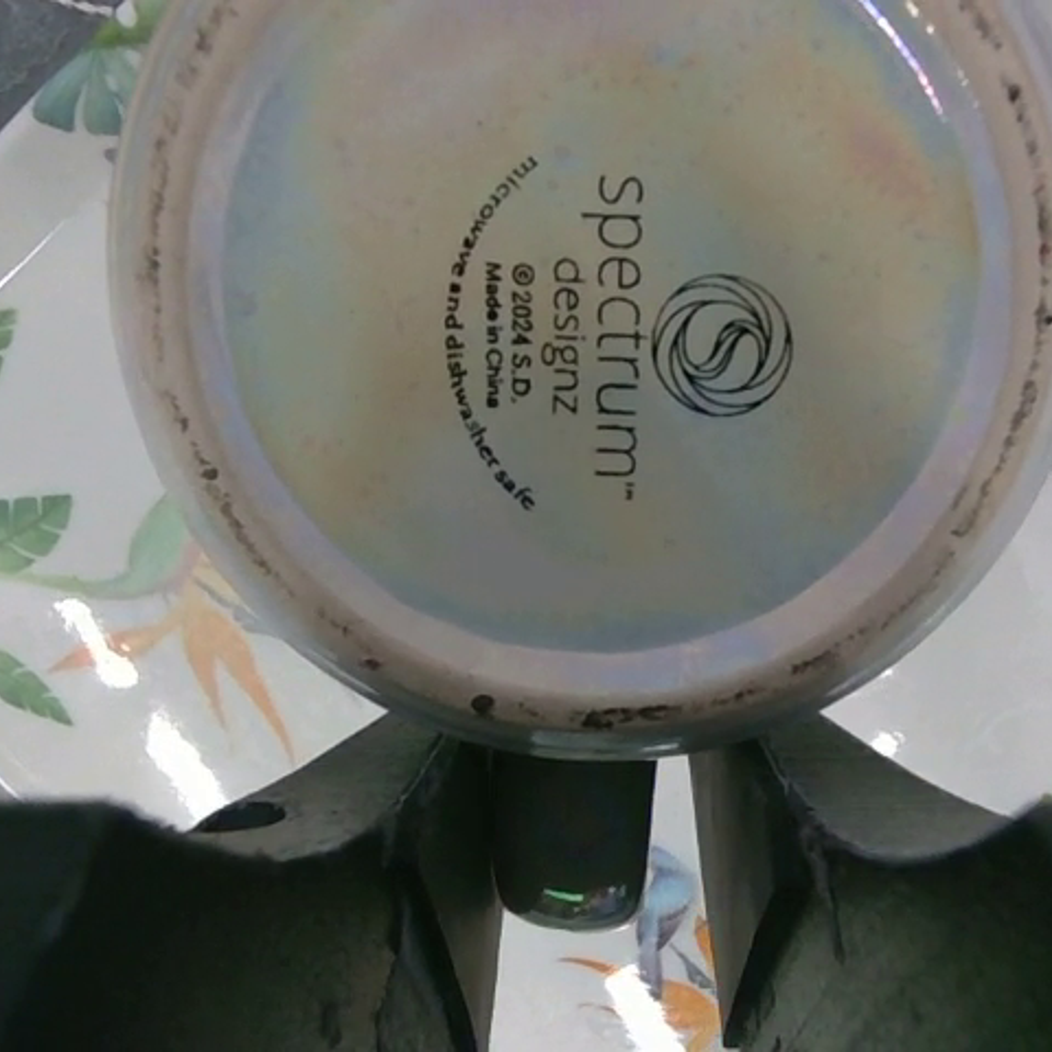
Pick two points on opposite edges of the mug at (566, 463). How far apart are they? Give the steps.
True size ≈ 8.1 cm
Edge pixels: (156, 463), (1048, 463)
Size in the image = 1048 - 156 = 892 px
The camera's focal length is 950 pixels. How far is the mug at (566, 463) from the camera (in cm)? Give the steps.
Distance from the camera = focal length × true size / size in the image = 950 × 8.1 / 892 = 8.6 cm
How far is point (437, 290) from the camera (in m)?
0.082
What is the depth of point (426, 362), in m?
0.083
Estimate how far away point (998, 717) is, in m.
0.213
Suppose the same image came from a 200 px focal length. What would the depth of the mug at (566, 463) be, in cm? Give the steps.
Distance from the camera = focal length × true size / size in the image = 200 × 8.1 / 892 = 1.8 cm
